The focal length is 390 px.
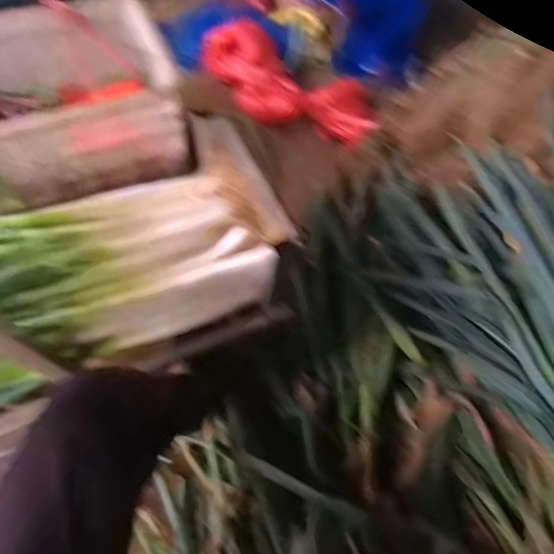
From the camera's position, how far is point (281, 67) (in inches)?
47.08

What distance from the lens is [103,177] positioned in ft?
2.703

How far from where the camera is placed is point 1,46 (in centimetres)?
83.1

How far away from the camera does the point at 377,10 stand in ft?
3.700

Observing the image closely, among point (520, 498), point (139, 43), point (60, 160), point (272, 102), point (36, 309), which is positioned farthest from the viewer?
point (272, 102)

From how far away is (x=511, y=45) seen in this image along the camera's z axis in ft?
2.755

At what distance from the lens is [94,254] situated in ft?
1.870

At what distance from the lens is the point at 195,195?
2.126 feet

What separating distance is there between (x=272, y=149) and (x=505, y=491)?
2.995 feet

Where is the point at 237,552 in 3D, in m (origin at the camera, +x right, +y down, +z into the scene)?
(-0.057, 0.400, 0.572)

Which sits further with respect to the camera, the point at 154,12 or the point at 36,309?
the point at 154,12

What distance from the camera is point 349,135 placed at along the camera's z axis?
41.04 inches

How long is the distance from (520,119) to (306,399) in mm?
740

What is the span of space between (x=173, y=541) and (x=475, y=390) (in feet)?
1.847

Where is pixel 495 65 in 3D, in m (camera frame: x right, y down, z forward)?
(0.468, -0.454, 0.846)

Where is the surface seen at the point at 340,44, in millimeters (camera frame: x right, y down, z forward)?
(186, -681, 1155)

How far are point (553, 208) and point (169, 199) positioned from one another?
1.993 ft

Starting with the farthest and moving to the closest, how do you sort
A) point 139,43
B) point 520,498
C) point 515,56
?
point 139,43, point 515,56, point 520,498

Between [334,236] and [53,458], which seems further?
[334,236]

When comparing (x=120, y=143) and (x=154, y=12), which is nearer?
(x=120, y=143)

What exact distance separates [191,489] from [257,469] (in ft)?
0.468

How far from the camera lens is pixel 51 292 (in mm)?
524

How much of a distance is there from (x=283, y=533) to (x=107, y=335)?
0.392 m
